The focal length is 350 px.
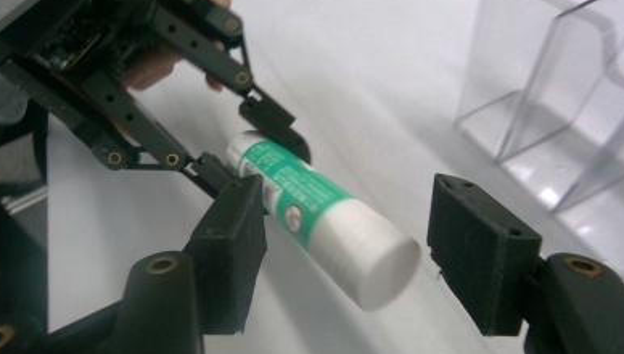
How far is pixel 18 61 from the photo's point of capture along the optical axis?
0.13 metres

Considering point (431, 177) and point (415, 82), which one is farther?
point (415, 82)

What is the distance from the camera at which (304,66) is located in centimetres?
30.4

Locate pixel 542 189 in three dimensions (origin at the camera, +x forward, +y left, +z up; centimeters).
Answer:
(19.6, -13.1, -0.7)

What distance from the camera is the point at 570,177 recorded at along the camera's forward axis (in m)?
0.20

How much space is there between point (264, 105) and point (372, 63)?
6.54 inches

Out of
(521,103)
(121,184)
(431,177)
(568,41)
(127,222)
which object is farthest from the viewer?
(121,184)

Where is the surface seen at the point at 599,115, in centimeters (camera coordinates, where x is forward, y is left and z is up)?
(13.9, -11.6, 2.5)

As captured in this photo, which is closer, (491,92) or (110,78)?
(110,78)

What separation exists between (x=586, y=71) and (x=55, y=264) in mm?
306

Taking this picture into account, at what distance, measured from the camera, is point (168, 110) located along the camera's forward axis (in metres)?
0.30

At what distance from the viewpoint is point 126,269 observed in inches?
8.47

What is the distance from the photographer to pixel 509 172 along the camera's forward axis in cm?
20.6

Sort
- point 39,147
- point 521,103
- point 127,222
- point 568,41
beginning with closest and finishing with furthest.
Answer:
point 568,41
point 521,103
point 127,222
point 39,147

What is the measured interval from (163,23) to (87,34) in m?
0.03

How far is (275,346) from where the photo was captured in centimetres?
17.3

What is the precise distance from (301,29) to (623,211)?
28.4cm

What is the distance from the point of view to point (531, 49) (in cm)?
15.2

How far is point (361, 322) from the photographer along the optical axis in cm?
17.2

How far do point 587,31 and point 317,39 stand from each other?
0.23 m

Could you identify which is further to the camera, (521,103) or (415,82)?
(415,82)

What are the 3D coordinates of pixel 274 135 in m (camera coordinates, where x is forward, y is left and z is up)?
(0.153, 0.016, 0.018)

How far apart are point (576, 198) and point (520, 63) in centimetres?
8.3
